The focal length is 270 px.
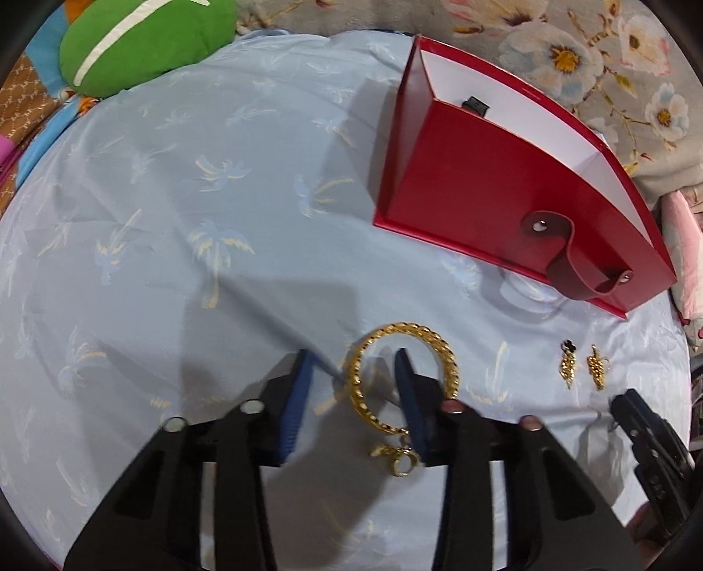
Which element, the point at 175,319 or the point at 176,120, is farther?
the point at 176,120

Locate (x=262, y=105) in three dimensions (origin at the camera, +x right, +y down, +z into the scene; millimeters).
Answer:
(-91, -184, 222)

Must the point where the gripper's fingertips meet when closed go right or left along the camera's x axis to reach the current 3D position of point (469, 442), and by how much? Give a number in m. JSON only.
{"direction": "right", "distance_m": 0.032}

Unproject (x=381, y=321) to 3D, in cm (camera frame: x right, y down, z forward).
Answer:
(1.6, 1.9, 14.2)

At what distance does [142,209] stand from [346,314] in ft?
0.533

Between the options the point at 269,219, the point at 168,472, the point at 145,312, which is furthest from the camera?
the point at 269,219

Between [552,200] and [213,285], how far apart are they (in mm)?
198

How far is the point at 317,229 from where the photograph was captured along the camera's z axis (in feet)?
0.530

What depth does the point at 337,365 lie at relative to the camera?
0.417 feet

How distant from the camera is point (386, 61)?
11.77 inches

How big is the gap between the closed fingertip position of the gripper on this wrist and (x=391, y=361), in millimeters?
21

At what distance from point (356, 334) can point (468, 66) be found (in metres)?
0.334

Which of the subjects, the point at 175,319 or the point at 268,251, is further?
the point at 268,251

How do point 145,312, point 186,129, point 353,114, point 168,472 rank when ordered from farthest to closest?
point 353,114 → point 186,129 → point 145,312 → point 168,472

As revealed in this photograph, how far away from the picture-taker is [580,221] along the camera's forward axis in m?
0.123

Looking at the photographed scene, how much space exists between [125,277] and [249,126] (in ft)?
0.546

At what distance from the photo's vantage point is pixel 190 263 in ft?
0.446

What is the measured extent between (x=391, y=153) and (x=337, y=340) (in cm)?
15.8

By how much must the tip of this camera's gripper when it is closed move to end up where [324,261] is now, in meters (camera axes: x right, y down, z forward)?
(-0.015, -0.048, 0.022)

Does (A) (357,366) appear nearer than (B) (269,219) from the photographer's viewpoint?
Yes

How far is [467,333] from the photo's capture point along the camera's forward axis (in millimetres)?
148

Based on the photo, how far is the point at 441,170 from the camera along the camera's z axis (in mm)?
128

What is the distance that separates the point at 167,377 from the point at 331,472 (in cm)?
9.3

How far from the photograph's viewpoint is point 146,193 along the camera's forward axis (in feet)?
0.497

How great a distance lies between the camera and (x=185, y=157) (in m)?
0.174

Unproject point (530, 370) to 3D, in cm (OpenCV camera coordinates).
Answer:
(11.9, 5.6, 14.4)

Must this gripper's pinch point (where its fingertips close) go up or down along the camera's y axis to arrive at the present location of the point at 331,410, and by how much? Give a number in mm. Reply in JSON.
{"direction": "down", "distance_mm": 24}
